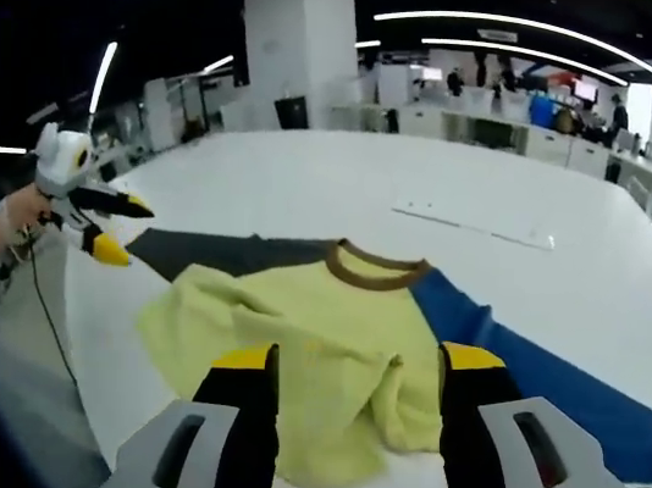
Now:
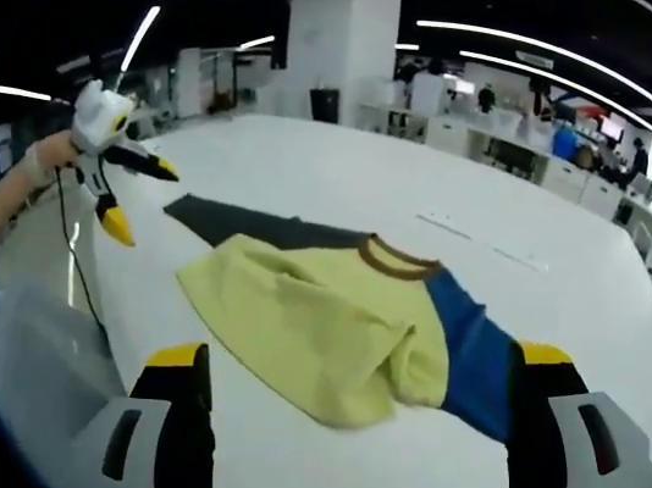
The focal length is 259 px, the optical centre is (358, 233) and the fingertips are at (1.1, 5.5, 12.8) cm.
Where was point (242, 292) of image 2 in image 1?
[196, 333]
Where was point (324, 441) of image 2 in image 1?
out of view
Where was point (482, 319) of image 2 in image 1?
[490, 325]
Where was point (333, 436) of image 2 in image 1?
out of view
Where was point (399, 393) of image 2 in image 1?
[389, 443]
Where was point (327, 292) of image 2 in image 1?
[286, 323]
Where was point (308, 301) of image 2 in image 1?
[265, 337]
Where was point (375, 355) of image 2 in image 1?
[351, 400]
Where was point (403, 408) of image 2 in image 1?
[397, 458]
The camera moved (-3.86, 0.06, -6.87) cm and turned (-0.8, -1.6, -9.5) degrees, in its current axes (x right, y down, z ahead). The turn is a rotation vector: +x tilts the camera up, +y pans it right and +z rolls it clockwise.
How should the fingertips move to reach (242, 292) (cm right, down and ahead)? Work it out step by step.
In image 1: (196, 333)
Lens distortion: too large to triangulate
Depth by eye ~ 31.0 cm
Right of the camera ~ -15.2 cm
Down from the camera ~ 7.7 cm
From the fingertips = (right, down, depth) - fingertips = (-15.2, 7.7, 31.0) - (1.1, 5.5, 12.8) = (-16.3, 2.2, 18.2) cm
Would the fingertips close on that exact spot? no
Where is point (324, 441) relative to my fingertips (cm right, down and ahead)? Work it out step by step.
In image 1: out of view, so can't triangulate
Depth by eye ~ 17.3 cm
Right of the camera ~ -3.0 cm
Down from the camera ~ 18.4 cm
From the fingertips = (right, down, depth) - fingertips = (-3.0, 18.4, 17.3) - (1.1, 5.5, 12.8) = (-4.1, 12.9, 4.5) cm
Would the fingertips close on that exact spot? no
